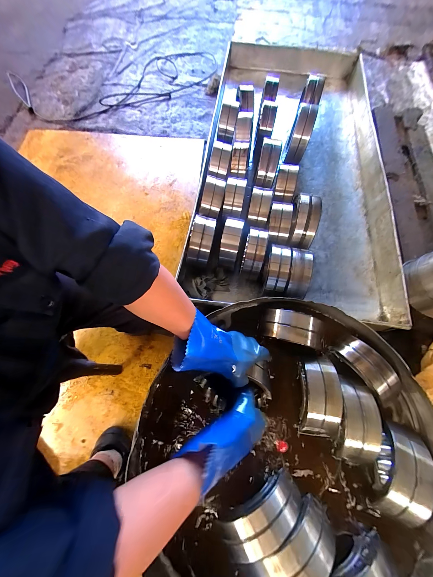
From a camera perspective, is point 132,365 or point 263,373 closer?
point 263,373

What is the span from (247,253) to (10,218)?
51.3cm

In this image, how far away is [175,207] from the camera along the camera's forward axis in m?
0.91

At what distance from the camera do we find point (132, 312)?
31.9 cm

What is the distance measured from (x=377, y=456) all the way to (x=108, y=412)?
0.73m

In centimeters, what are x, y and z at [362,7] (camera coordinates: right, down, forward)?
(83.5, -160.7, 112.9)

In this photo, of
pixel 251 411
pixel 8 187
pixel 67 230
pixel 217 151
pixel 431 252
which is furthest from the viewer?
pixel 217 151

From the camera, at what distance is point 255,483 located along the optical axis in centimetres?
36.4

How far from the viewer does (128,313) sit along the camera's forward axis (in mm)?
334

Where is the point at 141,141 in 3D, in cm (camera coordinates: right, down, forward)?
(-42.1, -82.6, 111.4)

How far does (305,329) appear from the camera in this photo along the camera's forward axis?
1.374ft

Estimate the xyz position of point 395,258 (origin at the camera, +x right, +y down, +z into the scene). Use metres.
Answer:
(0.555, -0.092, 0.609)

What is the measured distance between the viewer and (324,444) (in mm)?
387

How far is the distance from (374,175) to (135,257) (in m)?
0.92

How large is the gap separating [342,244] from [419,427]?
1.853ft

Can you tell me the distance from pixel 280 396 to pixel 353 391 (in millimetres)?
154

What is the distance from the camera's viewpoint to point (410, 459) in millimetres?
371

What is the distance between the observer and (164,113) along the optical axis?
1.16m

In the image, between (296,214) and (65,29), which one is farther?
(65,29)

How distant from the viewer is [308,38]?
1.13 meters

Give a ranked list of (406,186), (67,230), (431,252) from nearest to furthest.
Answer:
(67,230) < (431,252) < (406,186)

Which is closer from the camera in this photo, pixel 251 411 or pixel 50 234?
pixel 50 234

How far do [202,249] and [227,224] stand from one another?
10.9cm
